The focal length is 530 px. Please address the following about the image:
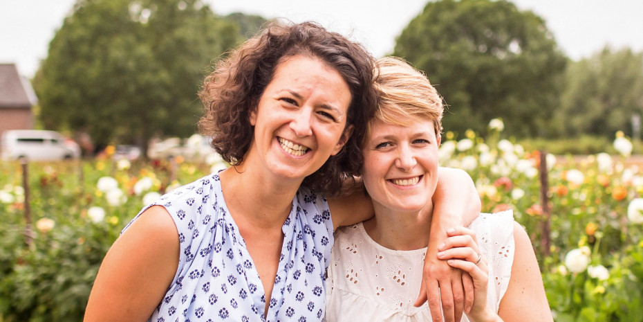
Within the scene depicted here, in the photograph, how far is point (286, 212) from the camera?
1924mm

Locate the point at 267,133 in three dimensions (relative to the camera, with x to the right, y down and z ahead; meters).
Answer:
(-0.17, -0.09, 1.68)

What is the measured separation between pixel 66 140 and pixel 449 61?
76.8ft

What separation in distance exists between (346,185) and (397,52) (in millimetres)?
25094

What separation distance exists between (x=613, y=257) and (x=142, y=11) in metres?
22.9

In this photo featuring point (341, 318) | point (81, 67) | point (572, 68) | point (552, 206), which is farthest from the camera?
point (572, 68)

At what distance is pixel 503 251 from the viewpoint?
73.7 inches

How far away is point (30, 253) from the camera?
3838 mm

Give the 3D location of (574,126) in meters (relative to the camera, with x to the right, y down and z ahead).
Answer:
(15.83, -2.16, 32.97)

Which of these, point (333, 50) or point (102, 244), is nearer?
point (333, 50)

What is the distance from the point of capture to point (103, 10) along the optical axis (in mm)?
21547

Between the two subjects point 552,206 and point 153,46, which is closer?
point 552,206

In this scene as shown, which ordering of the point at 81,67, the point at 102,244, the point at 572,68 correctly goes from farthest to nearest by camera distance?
the point at 572,68, the point at 81,67, the point at 102,244

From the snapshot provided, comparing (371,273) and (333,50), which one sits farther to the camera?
(371,273)

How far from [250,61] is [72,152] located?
26.3 meters

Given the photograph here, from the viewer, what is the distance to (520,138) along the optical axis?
24.2m

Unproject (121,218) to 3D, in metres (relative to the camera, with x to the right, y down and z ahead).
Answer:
(-1.41, 0.40, 3.71)

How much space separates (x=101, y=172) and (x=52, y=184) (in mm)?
1736

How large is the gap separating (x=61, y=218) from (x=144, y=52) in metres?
17.1

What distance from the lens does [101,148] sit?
28.0 meters

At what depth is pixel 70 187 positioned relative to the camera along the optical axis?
309 inches

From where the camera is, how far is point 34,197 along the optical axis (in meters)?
6.56

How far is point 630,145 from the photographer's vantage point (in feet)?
15.0
